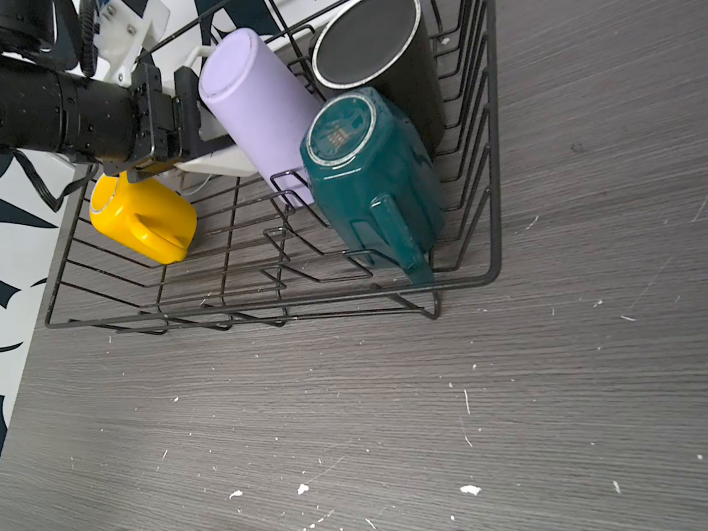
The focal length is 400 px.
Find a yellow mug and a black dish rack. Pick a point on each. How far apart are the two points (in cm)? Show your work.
Yellow mug: pixel (139, 212), depth: about 42.1 cm
Black dish rack: pixel (270, 267), depth: about 42.8 cm
Gap across the image: about 14.7 cm
Depth gap = 42.8 - 42.1 = 0.7 cm
Distance = sqrt(gap across the image^2 + depth gap^2) = sqrt(14.7^2 + 0.7^2) = 14.7 cm
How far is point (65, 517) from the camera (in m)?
0.515
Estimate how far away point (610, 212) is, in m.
0.280
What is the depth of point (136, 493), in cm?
45.6
